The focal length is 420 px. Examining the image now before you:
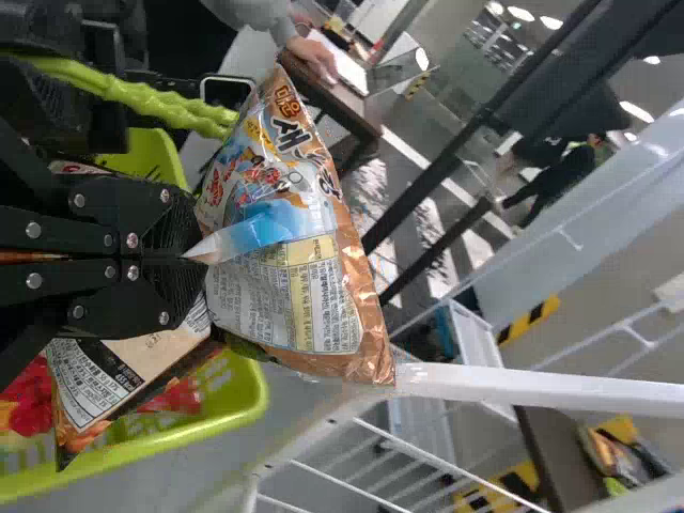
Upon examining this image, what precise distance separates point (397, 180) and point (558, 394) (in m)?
3.83

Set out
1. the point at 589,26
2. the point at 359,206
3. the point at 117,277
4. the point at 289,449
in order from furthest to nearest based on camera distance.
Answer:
the point at 359,206, the point at 589,26, the point at 289,449, the point at 117,277

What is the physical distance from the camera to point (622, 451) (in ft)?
3.87

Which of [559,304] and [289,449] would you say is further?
[559,304]

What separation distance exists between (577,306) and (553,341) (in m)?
0.18

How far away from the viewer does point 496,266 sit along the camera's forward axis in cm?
219.4

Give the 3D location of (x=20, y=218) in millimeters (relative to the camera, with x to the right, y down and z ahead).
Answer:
(-69, -8, 88)

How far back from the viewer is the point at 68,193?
105 mm

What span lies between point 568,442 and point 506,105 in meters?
1.15

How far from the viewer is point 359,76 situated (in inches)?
55.54

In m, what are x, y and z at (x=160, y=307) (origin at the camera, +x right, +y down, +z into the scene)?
(-0.060, 0.017, 0.136)

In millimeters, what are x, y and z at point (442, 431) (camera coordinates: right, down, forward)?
(428, 791, 1867)

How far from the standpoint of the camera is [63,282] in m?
0.10

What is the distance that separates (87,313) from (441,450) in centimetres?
192.1

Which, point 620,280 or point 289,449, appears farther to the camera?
point 620,280

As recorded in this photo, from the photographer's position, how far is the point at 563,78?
4.829ft

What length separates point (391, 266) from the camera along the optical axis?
2757 millimetres

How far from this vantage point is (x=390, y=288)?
214.8 cm

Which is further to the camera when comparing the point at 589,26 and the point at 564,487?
the point at 589,26

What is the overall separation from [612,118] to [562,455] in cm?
119.0

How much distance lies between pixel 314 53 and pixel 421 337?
5.679ft

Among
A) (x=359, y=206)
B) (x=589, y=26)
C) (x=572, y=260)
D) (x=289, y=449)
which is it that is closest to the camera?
(x=289, y=449)

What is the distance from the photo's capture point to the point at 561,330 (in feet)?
5.81
